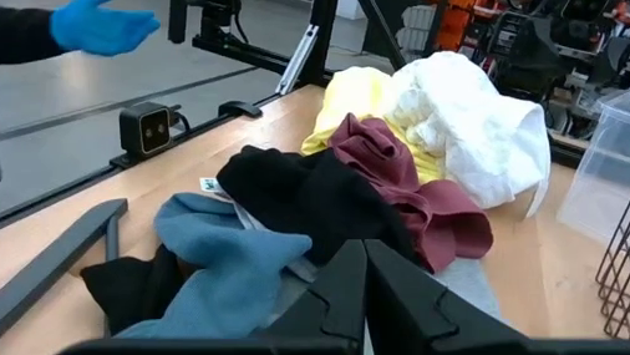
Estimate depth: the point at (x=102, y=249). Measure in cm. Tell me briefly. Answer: It's 31.5 cm away.
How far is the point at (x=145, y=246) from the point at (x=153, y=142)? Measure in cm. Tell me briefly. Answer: Roughly 15.3 cm in a straight line.
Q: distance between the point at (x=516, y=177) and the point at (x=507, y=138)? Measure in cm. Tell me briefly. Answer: 4.5 cm or so.
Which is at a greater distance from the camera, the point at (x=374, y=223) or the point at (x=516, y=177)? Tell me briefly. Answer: The point at (x=516, y=177).
